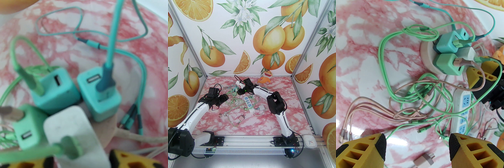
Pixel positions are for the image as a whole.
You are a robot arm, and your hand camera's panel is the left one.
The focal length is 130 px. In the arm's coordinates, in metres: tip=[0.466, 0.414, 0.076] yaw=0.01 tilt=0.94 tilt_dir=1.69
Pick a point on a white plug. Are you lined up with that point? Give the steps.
White plug: pixel (91, 158)
Going straight down, the gripper lands at: (84, 158)
Offset right in the image ~ 0.006 m
Offset up in the image ~ 0.001 m
Image right, in the arm's axes = (cos(yaw), sin(yaw)) = (cos(0.01), sin(0.01)) = (1.000, 0.010)
Image up, in the arm's axes = (-sin(yaw), cos(yaw)) = (-0.010, 1.000)
Move = offset right * image right + offset up * image up = 0.006 * (1.000, 0.010) + 0.001 * (-0.010, 1.000) = (0.006, 0.001) m
Goal = tip + move = (0.466, 0.414) + (0.006, 0.001) = (0.472, 0.415) m
Length of the move = sqrt(0.006**2 + 0.001**2) = 0.006 m
Lined up (within 0.02 m)? 0.006 < 0.02, so yes
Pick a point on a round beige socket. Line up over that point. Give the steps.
Round beige socket: pixel (111, 127)
Going straight down, the gripper lands at: (84, 158)
Offset right in the image ~ 0.023 m
Offset up in the image ~ 0.029 m
Image right, in the arm's axes = (cos(yaw), sin(yaw)) = (cos(0.01), sin(0.01)) = (1.000, 0.010)
Image up, in the arm's axes = (-sin(yaw), cos(yaw)) = (-0.010, 1.000)
Move = offset right * image right + offset up * image up = 0.023 * (1.000, 0.010) + 0.029 * (-0.010, 1.000) = (0.023, 0.029) m
Goal = tip + move = (0.466, 0.414) + (0.023, 0.029) = (0.489, 0.443) m
Length of the move = sqrt(0.023**2 + 0.029**2) = 0.037 m
Lined up before the move (within 0.02 m)? 0.037 >= 0.02, so no
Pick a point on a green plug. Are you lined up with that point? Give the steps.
Green plug: pixel (28, 128)
Going straight down, the gripper lands at: (84, 158)
Offset right in the image ~ -0.047 m
Offset up in the image ~ 0.022 m
Image right, in the arm's axes = (cos(yaw), sin(yaw)) = (cos(0.01), sin(0.01)) = (1.000, 0.010)
Image up, in the arm's axes = (-sin(yaw), cos(yaw)) = (-0.010, 1.000)
Move = offset right * image right + offset up * image up = -0.047 * (1.000, 0.010) + 0.022 * (-0.010, 1.000) = (-0.047, 0.022) m
Goal = tip + move = (0.466, 0.414) + (-0.047, 0.022) = (0.419, 0.436) m
Length of the move = sqrt((-0.047)**2 + 0.022**2) = 0.052 m
Lined up (within 0.02 m)? 0.052 >= 0.02, so no
